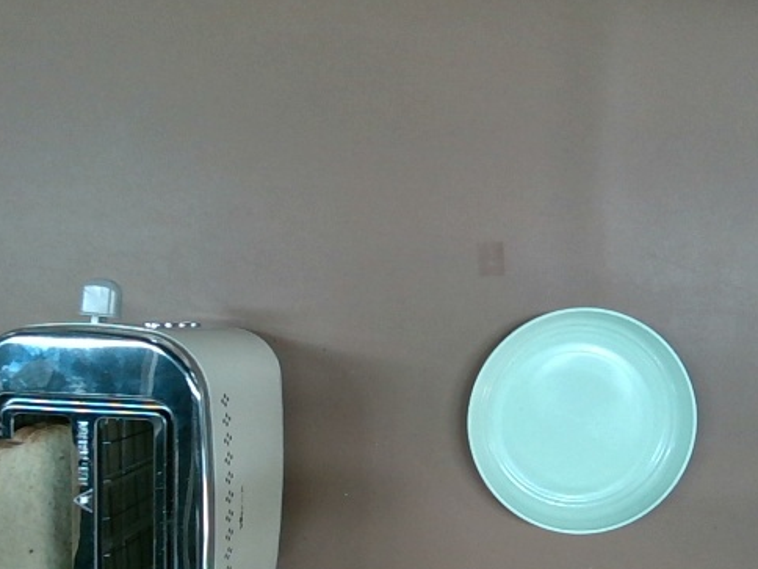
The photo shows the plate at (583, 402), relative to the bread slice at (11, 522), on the right.
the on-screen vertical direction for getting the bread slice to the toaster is up
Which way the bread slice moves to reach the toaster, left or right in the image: right.
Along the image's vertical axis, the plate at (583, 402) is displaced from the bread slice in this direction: up.
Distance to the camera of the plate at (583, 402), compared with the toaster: farther.
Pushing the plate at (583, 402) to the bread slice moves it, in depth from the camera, closer
